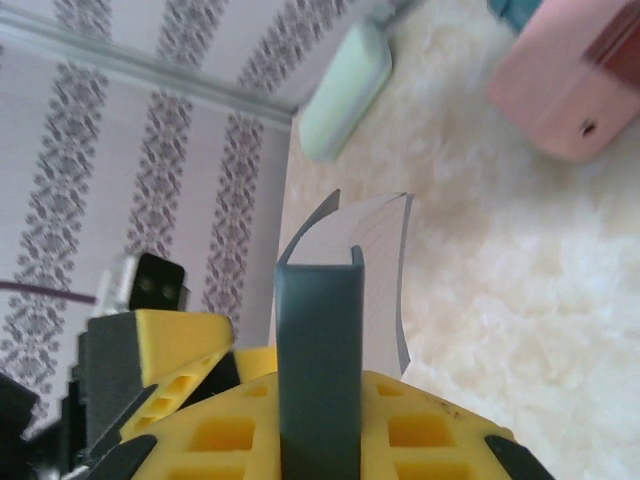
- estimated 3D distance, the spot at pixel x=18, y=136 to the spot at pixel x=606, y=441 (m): 0.745
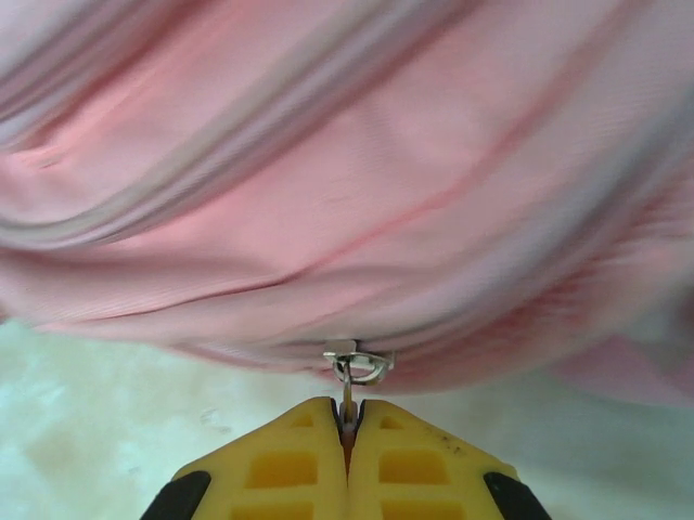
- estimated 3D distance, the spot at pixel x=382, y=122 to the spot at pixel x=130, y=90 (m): 0.060
